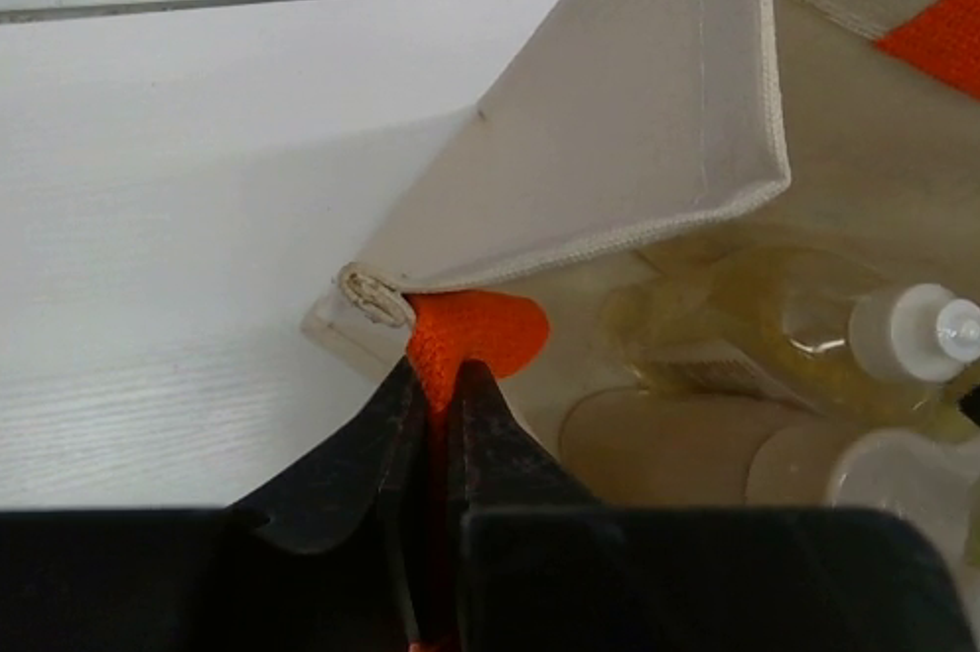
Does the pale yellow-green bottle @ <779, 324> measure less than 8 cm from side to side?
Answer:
yes
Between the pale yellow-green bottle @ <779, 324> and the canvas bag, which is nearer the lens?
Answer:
the canvas bag
